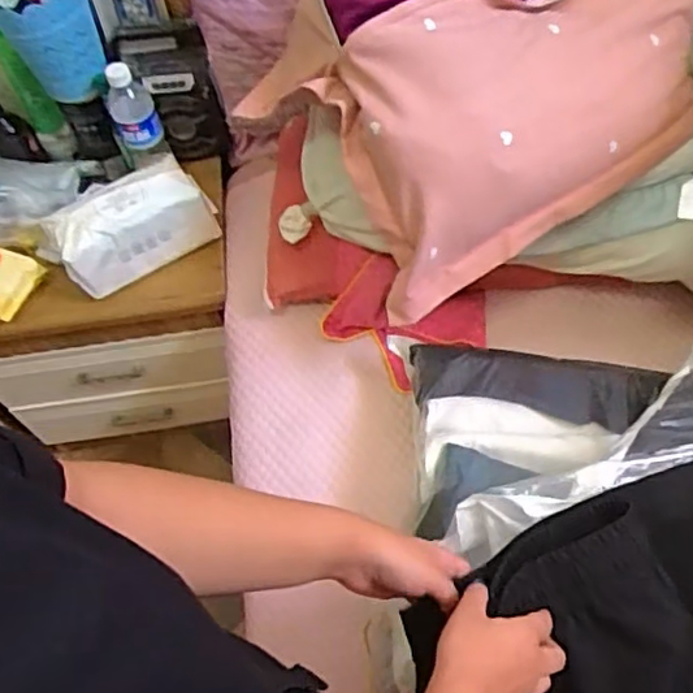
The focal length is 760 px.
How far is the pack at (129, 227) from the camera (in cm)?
112.3
